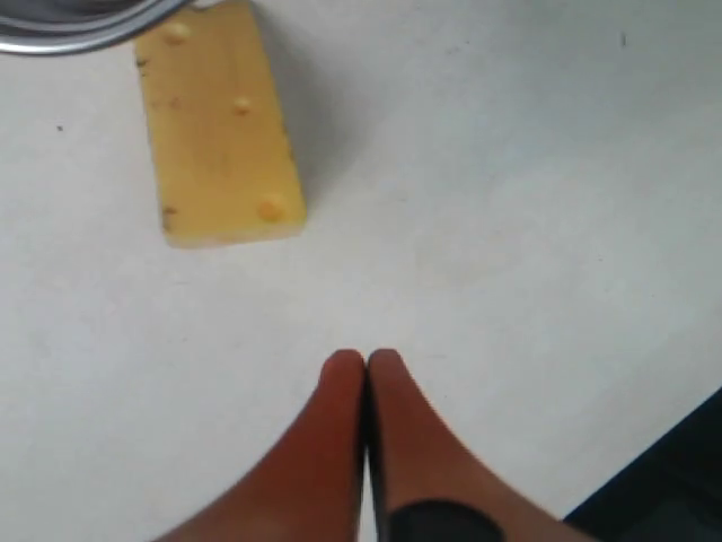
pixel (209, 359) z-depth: 189 millimeters.
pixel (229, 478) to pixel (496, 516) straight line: 166 millimeters.
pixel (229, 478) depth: 206 millimeters.
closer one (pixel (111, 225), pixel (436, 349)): Pixel (111, 225).
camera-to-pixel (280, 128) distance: 140 millimeters.
